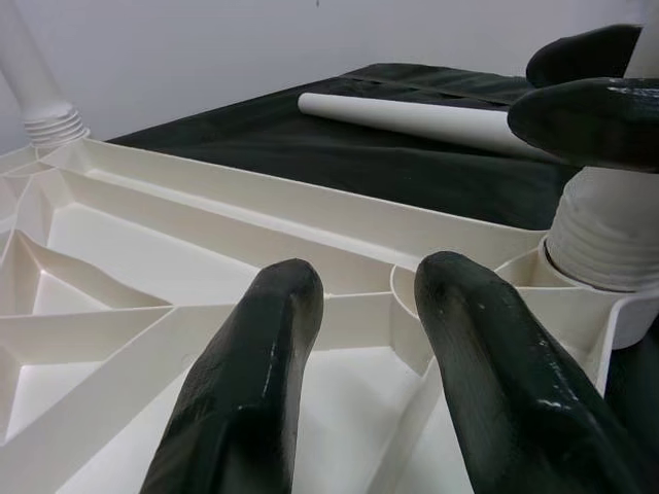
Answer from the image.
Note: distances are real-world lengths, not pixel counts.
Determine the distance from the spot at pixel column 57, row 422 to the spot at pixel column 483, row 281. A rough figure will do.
14 cm
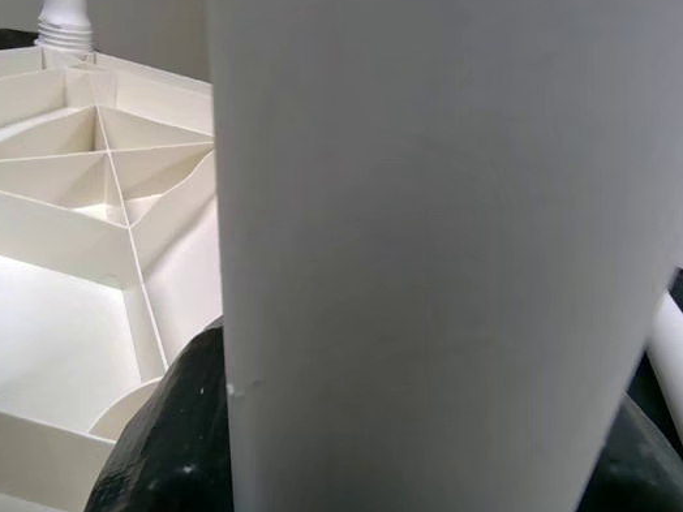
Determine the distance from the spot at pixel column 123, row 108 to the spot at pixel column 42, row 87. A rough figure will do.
7 cm
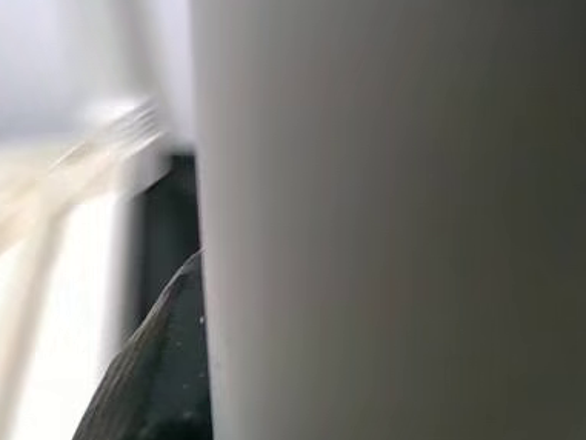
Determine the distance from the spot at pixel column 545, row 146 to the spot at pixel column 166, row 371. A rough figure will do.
4 cm
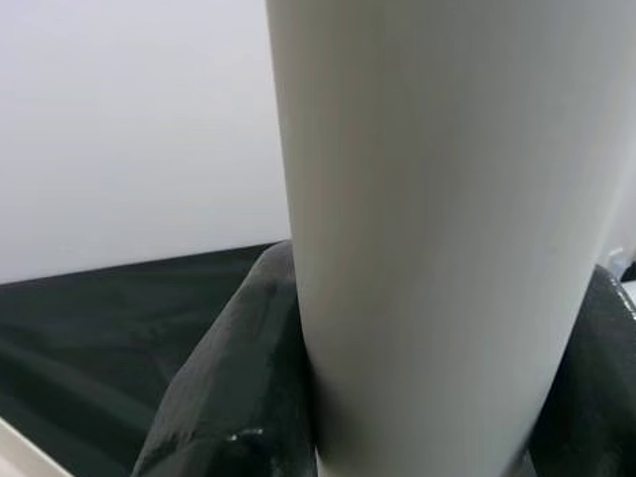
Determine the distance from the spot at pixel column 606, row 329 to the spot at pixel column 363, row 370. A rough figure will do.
3 cm
